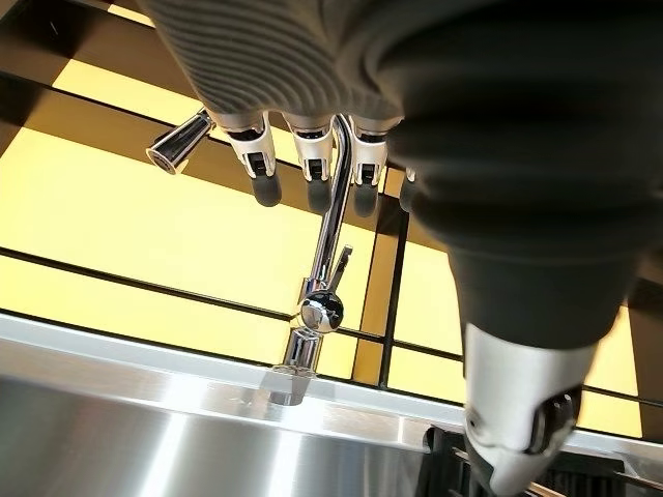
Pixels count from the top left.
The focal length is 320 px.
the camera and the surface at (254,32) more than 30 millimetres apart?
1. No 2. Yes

2

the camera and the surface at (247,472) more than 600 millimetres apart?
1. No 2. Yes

1

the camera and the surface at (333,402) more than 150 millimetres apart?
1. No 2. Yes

2

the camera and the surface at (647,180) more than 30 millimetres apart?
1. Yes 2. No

1

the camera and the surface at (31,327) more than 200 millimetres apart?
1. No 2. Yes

2

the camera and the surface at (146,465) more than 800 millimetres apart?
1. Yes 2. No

2

